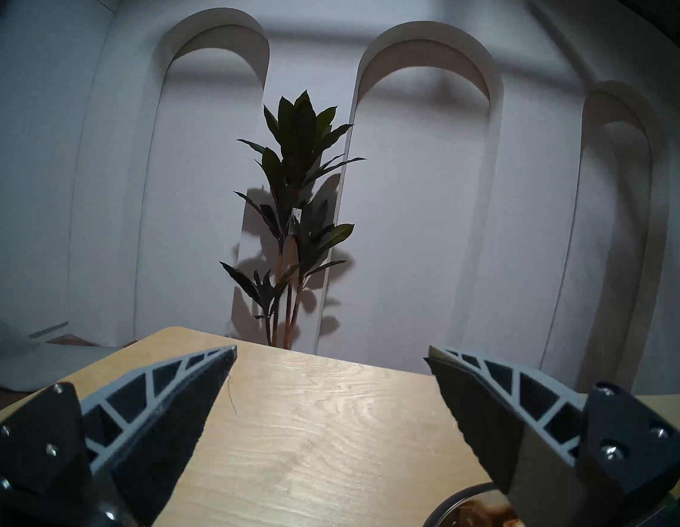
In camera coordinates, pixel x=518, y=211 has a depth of 1.5 m.
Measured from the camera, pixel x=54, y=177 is 1.5 m away.
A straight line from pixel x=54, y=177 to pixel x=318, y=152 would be 1.6 m long.
